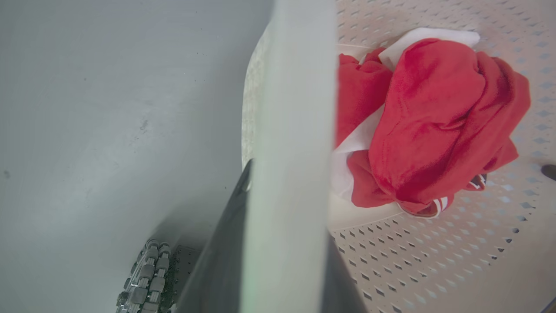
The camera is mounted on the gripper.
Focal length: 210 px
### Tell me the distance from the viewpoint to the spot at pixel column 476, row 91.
158 mm

